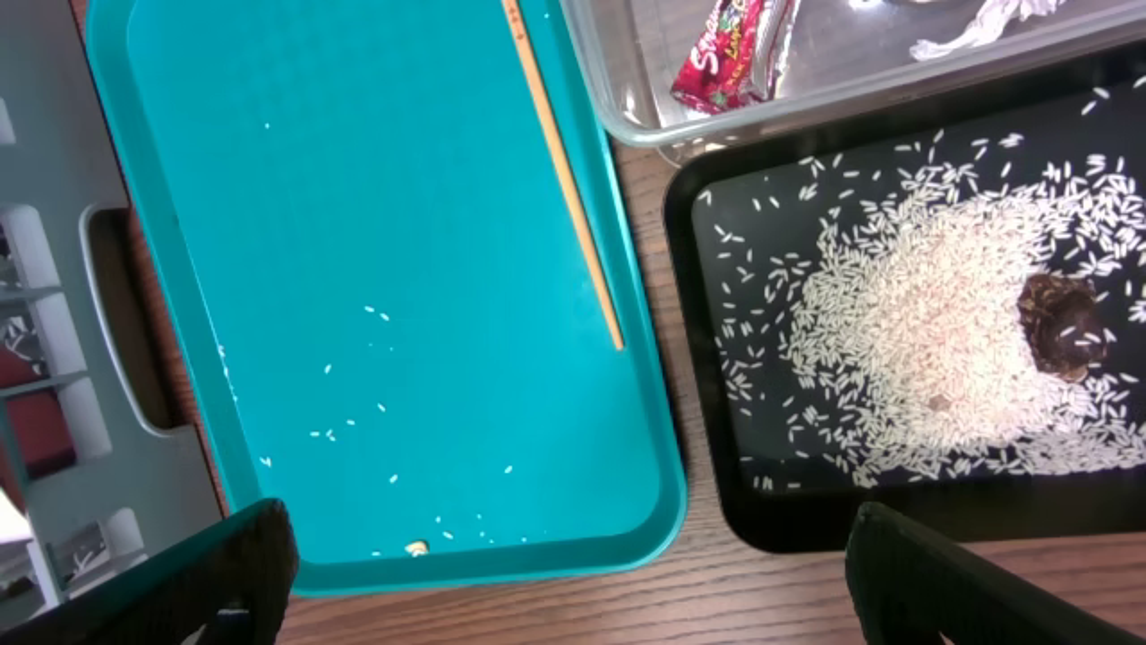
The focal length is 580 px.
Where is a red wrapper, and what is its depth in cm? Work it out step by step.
Pixel: (718, 86)
Opposite edges: (704, 34), (778, 71)
Span in the image = √((778 - 704)² + (71 - 34)²) = 83 px
Physical span ≈ 3.7 cm
Distance from the camera = focal length · physical span / span in the image = 580 · 3.7 / 83 = 25.9 cm
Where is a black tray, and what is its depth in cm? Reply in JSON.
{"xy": [985, 507], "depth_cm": 26.7}
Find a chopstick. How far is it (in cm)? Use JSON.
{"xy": [543, 106], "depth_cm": 29.9}
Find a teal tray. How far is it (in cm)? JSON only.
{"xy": [324, 122], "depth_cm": 33.7}
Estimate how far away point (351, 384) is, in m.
0.359
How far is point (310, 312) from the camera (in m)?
0.359
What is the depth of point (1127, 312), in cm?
24.5
